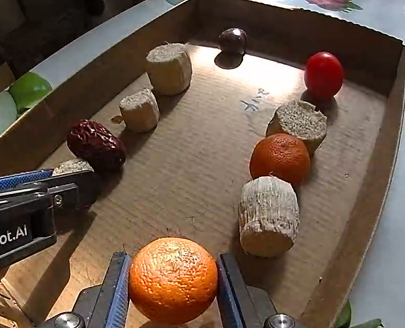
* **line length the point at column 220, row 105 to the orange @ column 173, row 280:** 14.2 cm
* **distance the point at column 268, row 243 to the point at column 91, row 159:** 11.1 cm
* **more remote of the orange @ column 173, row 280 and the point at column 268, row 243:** the point at column 268, row 243
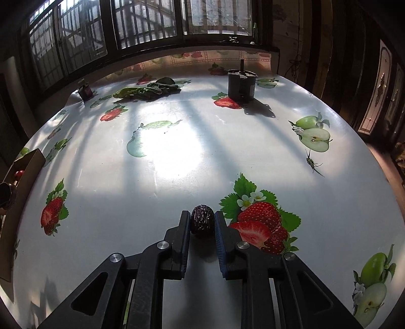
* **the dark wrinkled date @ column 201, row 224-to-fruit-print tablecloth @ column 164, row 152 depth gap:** 8.3 cm
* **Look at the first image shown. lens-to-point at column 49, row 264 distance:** 15.2 cm
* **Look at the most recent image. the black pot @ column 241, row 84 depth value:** 25.9 cm
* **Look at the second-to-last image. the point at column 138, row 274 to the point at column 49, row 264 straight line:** 7.9 cm
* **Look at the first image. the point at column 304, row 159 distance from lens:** 15.2 cm
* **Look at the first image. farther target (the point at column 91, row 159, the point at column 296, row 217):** the point at column 91, row 159
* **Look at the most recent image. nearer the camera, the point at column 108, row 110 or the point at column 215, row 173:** the point at column 215, row 173
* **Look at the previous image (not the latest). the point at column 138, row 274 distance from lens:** 10.4 cm
